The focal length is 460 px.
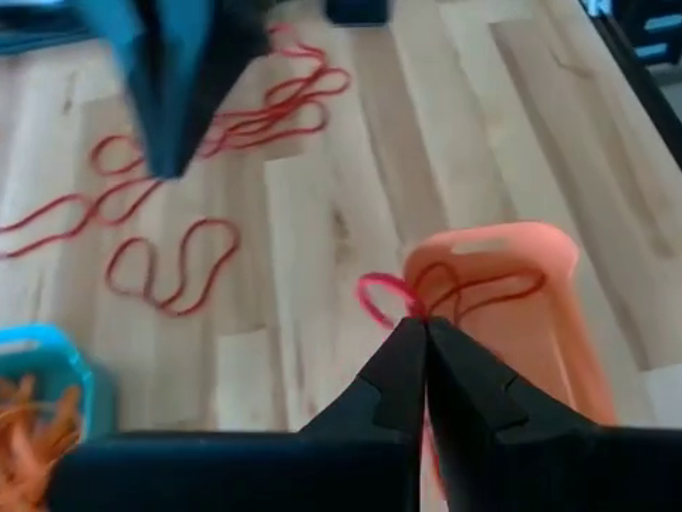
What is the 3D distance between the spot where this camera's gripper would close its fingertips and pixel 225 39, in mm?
162

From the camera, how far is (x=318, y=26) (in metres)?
0.45

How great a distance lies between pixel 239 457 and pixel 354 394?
0.03 meters

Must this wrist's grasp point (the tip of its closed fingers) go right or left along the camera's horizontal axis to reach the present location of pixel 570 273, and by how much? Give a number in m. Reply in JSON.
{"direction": "right", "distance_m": 0.113}

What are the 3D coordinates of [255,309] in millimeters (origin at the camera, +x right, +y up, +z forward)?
(-59, -37, 328)

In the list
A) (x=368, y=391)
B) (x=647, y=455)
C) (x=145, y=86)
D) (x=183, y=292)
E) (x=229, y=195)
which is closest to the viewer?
(x=647, y=455)

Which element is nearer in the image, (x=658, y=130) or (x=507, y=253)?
(x=507, y=253)

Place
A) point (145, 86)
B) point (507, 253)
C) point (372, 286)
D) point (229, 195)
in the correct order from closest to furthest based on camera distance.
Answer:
point (145, 86) < point (507, 253) < point (372, 286) < point (229, 195)

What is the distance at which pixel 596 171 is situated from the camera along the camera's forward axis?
0.33 metres

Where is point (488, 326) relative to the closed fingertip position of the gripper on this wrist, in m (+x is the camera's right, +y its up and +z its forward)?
(0.075, -0.026, 0.183)

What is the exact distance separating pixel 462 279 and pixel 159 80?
206 mm

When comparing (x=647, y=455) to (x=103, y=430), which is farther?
(x=103, y=430)

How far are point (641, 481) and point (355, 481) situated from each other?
2.3 centimetres

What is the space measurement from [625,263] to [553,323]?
7.3cm

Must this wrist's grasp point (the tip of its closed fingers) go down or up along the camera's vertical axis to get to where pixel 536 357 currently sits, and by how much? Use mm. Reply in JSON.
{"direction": "down", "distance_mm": 44}

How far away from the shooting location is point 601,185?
32.8 centimetres

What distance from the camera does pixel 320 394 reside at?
0.963 feet

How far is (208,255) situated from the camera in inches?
13.93

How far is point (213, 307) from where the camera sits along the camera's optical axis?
333 mm

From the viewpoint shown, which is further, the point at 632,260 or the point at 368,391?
the point at 632,260

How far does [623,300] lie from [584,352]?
6.8 cm

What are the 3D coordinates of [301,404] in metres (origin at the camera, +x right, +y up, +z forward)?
(-0.024, -0.094, 0.293)

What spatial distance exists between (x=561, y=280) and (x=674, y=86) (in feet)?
4.94

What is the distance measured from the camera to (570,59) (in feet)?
1.27

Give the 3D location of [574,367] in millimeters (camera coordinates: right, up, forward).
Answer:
(140, -67, 262)

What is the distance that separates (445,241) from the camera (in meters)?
0.27

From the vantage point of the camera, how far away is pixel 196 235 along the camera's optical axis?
364mm
